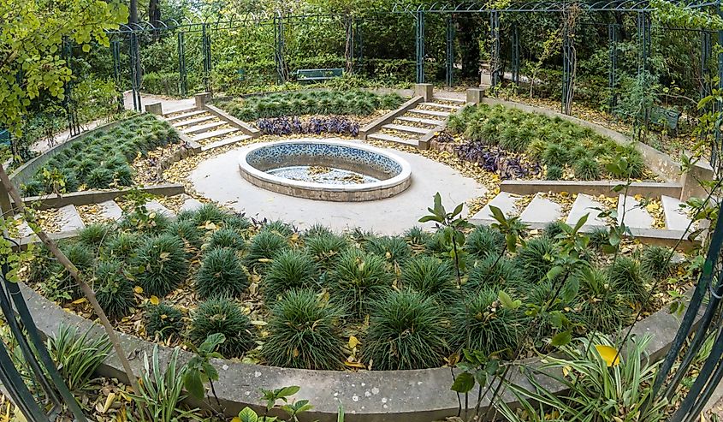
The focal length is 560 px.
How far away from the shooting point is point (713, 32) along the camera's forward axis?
7.64 meters

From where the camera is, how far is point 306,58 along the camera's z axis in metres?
16.4

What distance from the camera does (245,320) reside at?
3529mm

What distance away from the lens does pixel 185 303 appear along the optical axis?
4039 millimetres

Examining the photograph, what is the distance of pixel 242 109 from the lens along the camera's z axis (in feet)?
41.9

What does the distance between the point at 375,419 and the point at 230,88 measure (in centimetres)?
1290

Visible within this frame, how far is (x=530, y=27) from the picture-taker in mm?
13711

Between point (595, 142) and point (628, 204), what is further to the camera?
point (595, 142)

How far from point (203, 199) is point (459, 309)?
17.0ft

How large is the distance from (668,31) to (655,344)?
8070 millimetres

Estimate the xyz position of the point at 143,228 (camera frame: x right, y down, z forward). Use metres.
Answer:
(-2.01, 0.17, 5.13)

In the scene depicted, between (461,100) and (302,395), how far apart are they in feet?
36.4

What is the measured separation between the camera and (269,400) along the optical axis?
7.89 feet

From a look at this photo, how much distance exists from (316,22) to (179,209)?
35.3ft

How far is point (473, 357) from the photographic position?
2.36m

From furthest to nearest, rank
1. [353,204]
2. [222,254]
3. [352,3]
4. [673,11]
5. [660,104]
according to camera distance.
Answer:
[352,3], [660,104], [353,204], [673,11], [222,254]

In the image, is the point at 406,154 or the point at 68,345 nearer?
the point at 68,345

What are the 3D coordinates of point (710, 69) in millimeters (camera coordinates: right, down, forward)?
(5062, -2047, 8094)

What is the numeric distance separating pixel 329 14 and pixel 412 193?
28.8 ft

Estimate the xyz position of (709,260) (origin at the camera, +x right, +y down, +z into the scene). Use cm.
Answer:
(134, 19, 215)

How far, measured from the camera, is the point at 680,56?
369 inches

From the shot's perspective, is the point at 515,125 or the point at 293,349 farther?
the point at 515,125

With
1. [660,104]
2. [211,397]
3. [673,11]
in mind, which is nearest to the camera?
[211,397]
